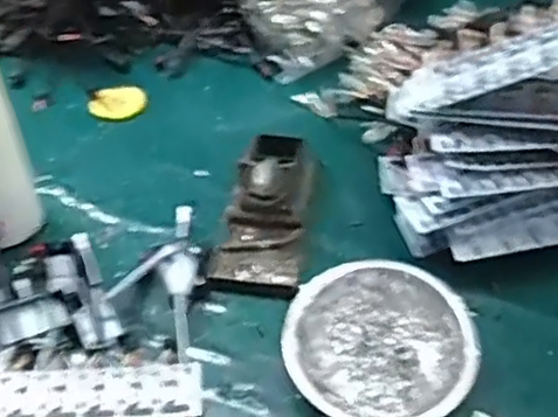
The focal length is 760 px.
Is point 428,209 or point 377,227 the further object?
point 377,227

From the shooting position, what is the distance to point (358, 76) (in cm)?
71.7

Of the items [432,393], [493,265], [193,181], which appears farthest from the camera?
[193,181]

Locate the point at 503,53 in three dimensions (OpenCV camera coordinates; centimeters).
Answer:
(16.4, -11.3, 53.5)

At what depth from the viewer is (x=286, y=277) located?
60.6cm

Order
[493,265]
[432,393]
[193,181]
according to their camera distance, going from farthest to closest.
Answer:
[193,181] → [493,265] → [432,393]

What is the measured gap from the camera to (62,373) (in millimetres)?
534

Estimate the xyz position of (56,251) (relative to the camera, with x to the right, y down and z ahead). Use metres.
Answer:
(-0.177, 0.033, 0.623)

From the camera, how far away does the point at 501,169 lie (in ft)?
1.851

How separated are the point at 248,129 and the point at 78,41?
7.74 inches

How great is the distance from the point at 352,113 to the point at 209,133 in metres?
0.139

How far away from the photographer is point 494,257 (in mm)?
591

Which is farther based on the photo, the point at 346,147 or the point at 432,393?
the point at 346,147

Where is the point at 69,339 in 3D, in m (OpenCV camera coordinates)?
(-0.147, 0.091, 0.555)

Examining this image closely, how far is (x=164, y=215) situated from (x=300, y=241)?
11.7cm

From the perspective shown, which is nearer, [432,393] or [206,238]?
[432,393]

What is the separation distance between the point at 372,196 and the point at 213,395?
0.233 metres

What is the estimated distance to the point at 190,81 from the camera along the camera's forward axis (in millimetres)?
768

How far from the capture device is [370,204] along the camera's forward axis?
0.671 meters

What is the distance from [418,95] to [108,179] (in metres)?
0.298

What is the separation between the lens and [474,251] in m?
0.578

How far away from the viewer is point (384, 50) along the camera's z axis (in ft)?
2.349

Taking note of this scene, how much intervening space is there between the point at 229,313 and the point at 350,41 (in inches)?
13.13
